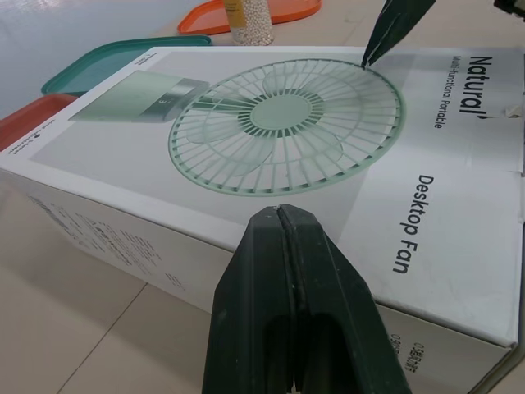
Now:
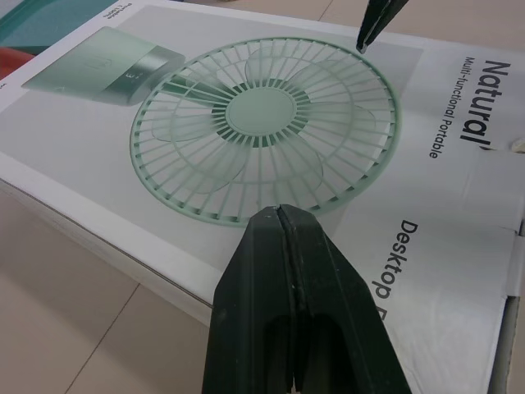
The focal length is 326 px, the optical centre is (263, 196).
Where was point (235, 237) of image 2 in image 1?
hidden
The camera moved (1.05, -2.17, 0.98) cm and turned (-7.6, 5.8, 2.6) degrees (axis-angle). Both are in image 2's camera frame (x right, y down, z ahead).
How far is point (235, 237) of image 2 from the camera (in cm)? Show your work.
Match in image 1: hidden, so can't triangulate
Depth by eye ≈ 10.5 cm
